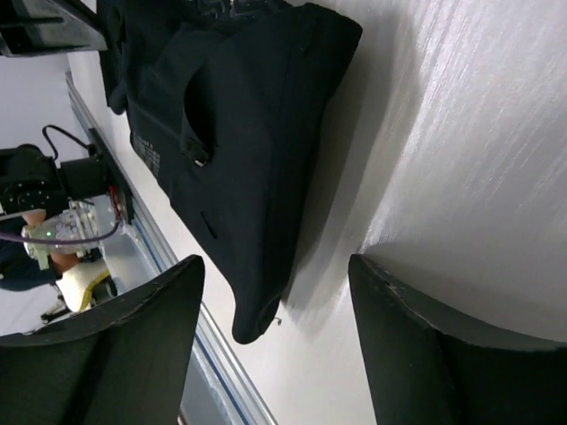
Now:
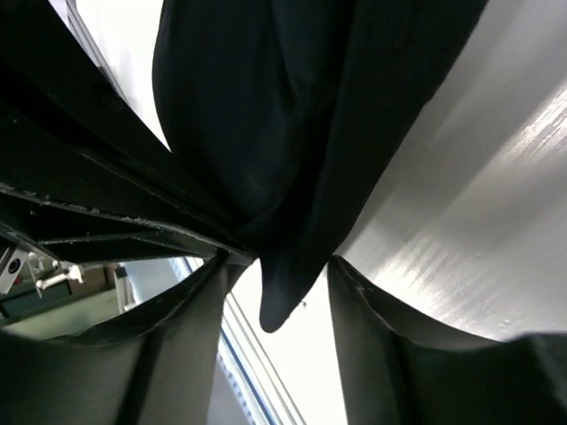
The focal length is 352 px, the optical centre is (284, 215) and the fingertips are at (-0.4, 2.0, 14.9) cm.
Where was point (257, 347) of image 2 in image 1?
[229, 353]
